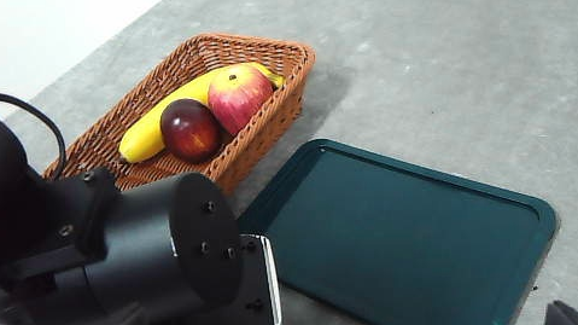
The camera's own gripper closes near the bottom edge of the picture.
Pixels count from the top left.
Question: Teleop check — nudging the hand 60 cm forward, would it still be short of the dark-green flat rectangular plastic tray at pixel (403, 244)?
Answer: no

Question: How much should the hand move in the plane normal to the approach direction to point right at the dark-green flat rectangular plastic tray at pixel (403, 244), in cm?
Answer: 5.0 cm to the right and 14.1 cm down

